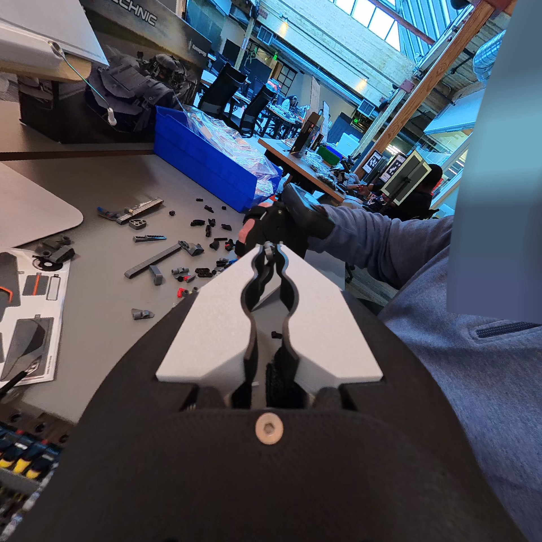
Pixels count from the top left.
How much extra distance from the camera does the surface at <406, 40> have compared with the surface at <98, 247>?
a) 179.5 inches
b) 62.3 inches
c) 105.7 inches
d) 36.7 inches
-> a) 179.5 inches
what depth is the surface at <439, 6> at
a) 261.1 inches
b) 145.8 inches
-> b) 145.8 inches
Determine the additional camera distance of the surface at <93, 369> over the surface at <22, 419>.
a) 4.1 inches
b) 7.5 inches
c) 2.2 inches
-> c) 2.2 inches
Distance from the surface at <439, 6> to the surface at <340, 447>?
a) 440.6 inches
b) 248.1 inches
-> b) 248.1 inches
